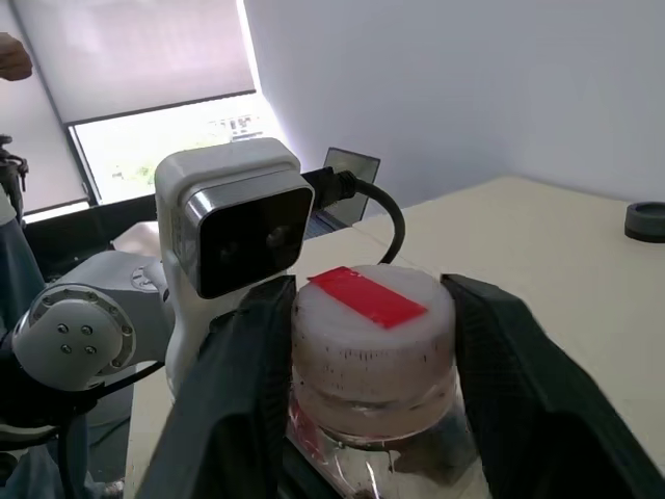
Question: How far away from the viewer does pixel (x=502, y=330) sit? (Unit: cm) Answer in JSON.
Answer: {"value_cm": 7}

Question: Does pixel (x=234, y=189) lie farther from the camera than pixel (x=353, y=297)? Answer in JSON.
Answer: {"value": true}

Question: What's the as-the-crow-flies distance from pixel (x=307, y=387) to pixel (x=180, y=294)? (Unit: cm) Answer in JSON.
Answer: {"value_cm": 7}

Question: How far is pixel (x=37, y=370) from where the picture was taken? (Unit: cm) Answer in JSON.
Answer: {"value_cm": 21}

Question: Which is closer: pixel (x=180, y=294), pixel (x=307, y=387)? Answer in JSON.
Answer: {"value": "pixel (x=307, y=387)"}

